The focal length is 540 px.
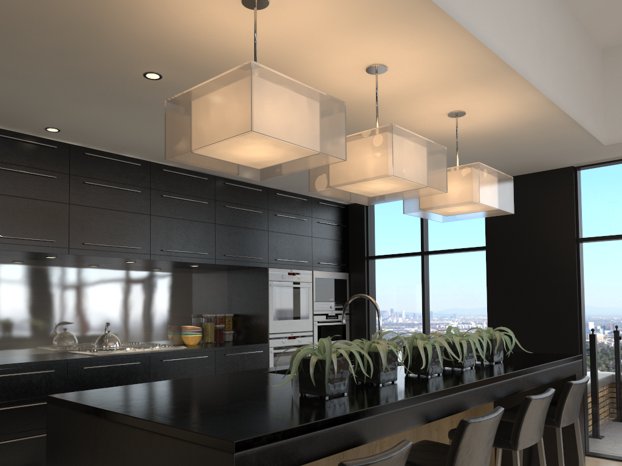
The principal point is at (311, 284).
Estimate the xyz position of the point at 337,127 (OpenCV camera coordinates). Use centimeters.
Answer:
(11, -66, 225)

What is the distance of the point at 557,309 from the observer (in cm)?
516

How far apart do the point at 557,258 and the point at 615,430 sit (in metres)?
1.66

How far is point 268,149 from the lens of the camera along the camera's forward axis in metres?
2.22

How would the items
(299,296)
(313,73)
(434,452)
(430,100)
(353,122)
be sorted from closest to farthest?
(434,452) → (313,73) → (430,100) → (353,122) → (299,296)

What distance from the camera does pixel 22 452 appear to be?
3897 mm

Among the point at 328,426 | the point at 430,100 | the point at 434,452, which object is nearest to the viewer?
the point at 328,426

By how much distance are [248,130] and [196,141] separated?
0.31 meters

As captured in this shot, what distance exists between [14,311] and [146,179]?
1.58m

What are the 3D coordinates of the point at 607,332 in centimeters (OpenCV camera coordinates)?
(274, 44, 496)

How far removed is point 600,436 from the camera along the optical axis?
4.98 metres

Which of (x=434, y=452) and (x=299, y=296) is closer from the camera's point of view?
(x=434, y=452)

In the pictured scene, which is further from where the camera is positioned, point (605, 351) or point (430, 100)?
point (605, 351)

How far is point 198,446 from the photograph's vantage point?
1.50 metres

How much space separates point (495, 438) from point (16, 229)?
3524 millimetres

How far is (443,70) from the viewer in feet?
9.83

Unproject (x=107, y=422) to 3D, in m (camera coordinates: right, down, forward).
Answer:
(-0.70, 0.47, 1.85)

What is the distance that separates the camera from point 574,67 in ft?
12.7

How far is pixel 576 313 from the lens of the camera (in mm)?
5051

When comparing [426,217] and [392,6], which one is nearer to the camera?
[392,6]

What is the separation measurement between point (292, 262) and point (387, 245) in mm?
1287

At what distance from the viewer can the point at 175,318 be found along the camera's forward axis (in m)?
5.71

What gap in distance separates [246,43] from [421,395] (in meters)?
1.89
